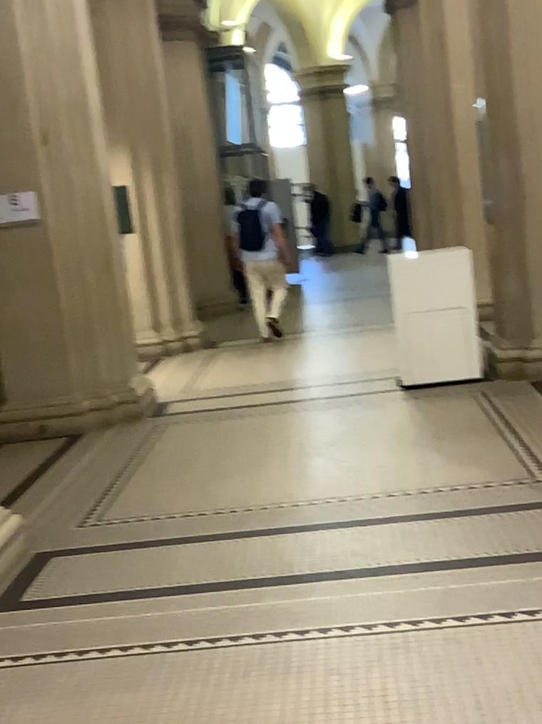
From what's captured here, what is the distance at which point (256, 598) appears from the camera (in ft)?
14.7

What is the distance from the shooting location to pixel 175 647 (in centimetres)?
411

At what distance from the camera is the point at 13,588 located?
4926 mm

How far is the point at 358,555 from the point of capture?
15.9 ft
